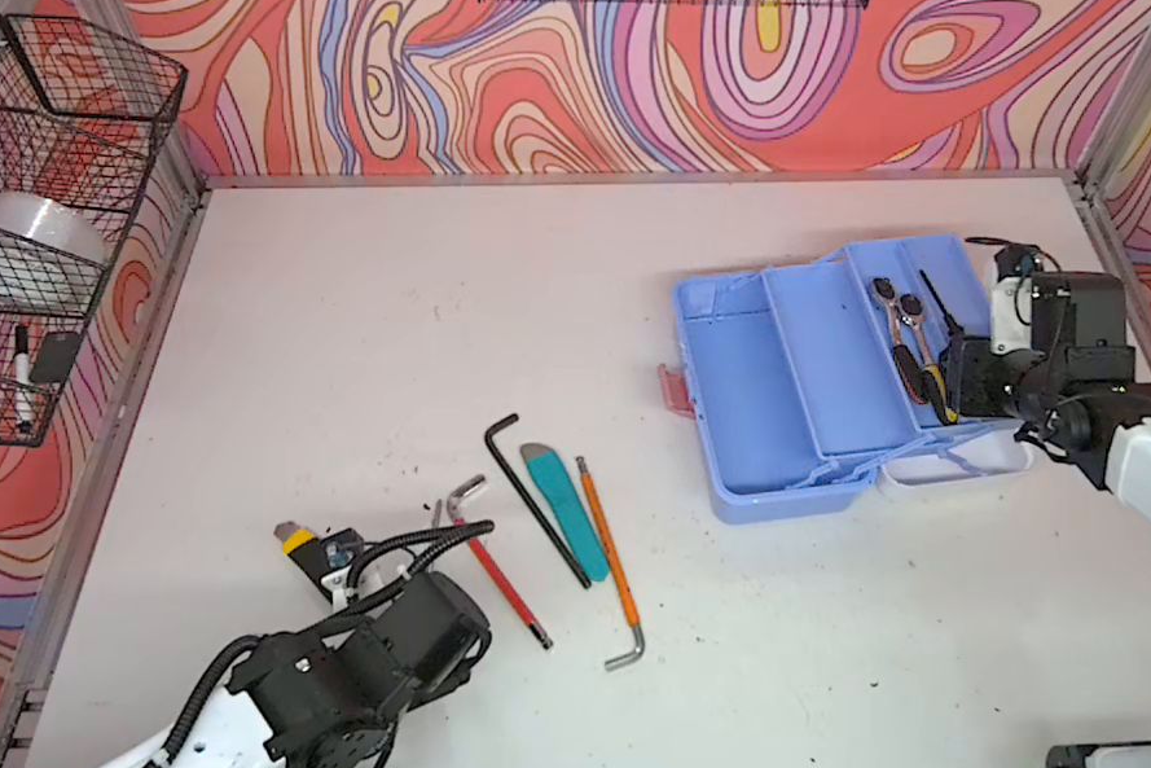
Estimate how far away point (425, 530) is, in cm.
73.3
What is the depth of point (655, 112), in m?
1.205
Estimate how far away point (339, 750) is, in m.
0.575
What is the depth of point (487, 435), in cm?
99.3
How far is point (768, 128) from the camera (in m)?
1.234
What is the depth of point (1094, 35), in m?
1.136
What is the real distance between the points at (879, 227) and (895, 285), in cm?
29.3
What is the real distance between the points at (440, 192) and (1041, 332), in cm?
80.6
